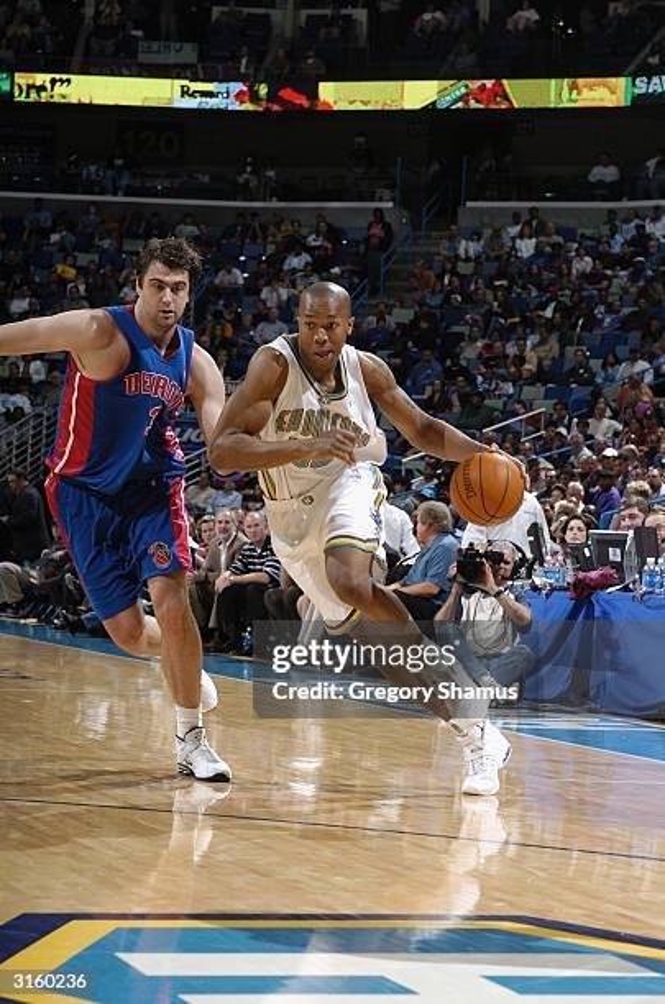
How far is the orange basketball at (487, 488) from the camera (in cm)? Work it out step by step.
Edges: (449, 488), (526, 488)
Actual size ~ 29.8 cm
Size in pixels = 526 - 449 = 77 px
Focal length ~ 1450 px
Distance from the camera = focal length * actual size / size in pixels = 1450 * 29.8 / 77 = 561.2 cm
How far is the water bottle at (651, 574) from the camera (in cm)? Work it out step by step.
Edges: (652, 559), (650, 593)
Actual size ~ 20.7 cm
Size in pixels = sqrt((652 - 650)**2 + (593 - 559)**2) = 34 px
Distance from the camera = focal length * actual size / size in pixels = 1450 * 20.7 / 34 = 882.8 cm
